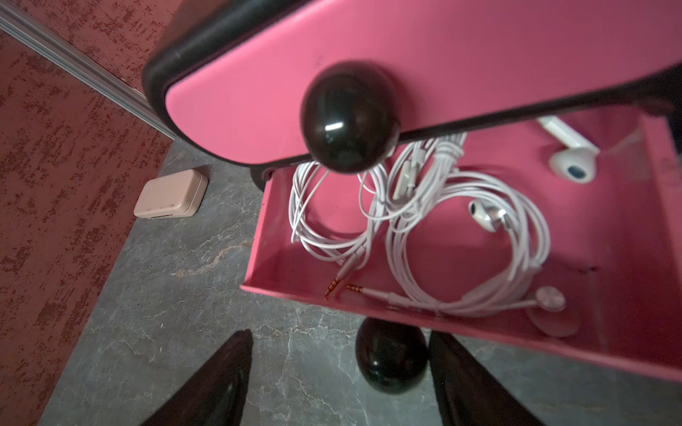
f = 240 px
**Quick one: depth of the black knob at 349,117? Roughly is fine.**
0.06 m.

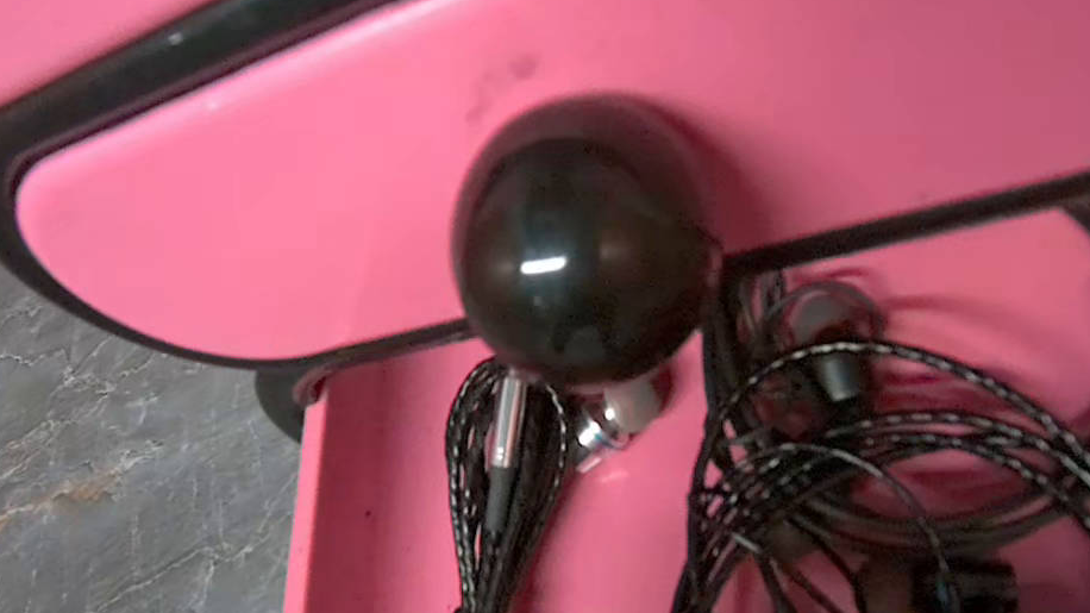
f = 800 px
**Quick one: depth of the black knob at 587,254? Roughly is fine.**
0.08 m.

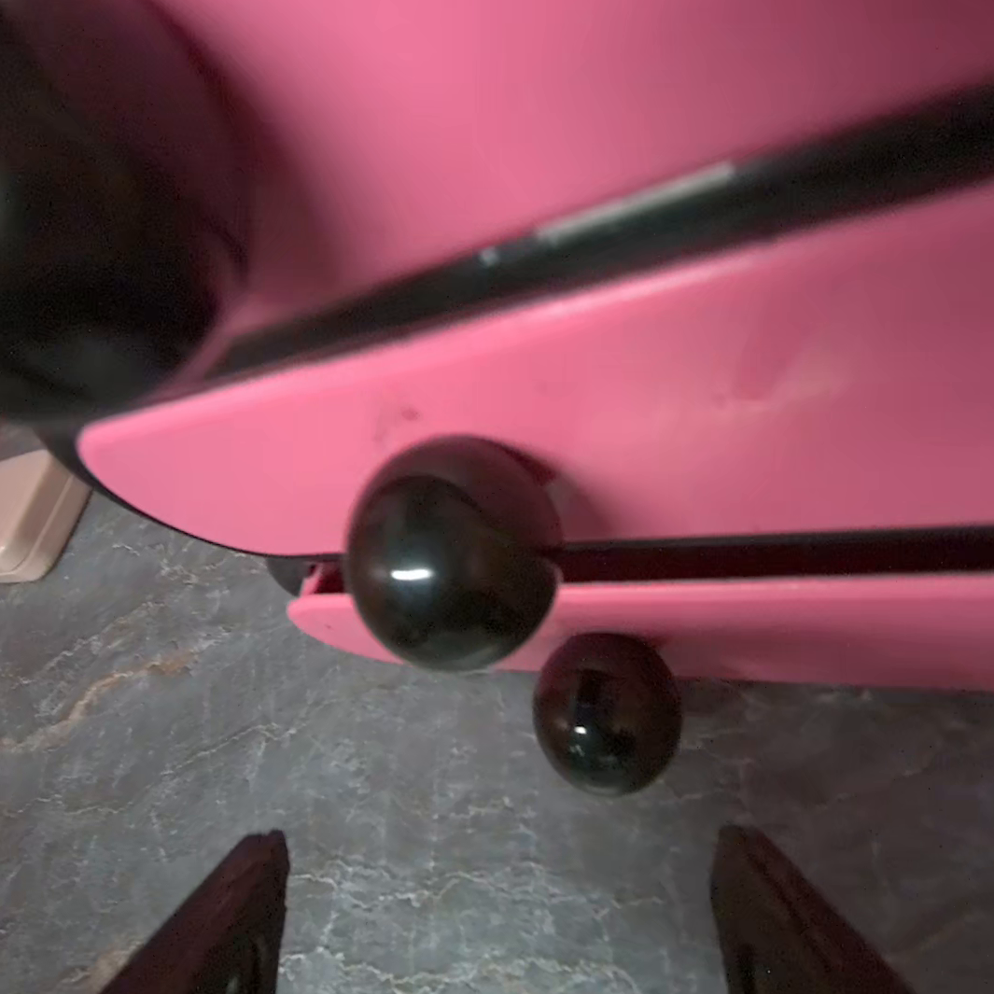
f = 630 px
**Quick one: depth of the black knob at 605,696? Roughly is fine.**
0.12 m.

